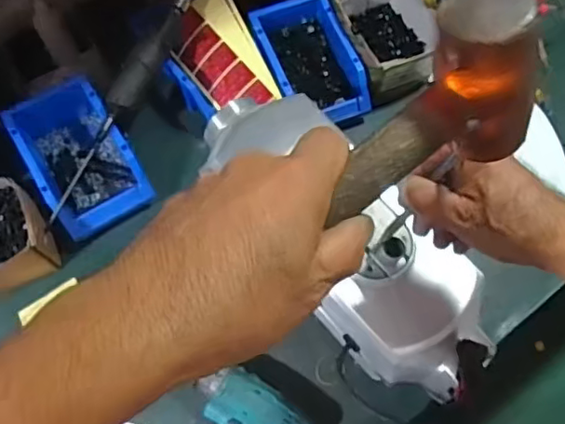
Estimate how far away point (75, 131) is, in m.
0.719
